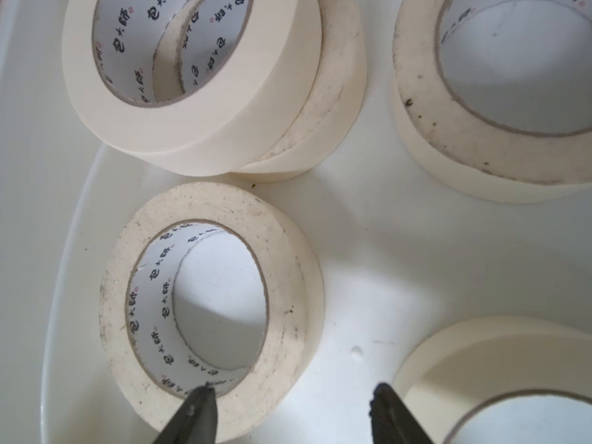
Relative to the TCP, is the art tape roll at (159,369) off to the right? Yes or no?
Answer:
No.
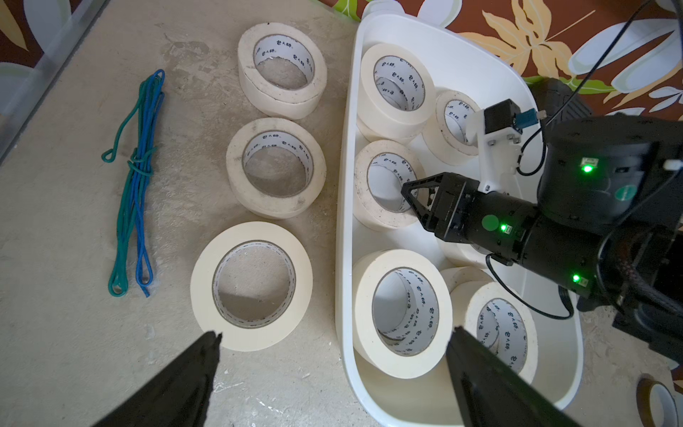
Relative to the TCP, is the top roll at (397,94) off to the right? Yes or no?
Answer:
Yes.
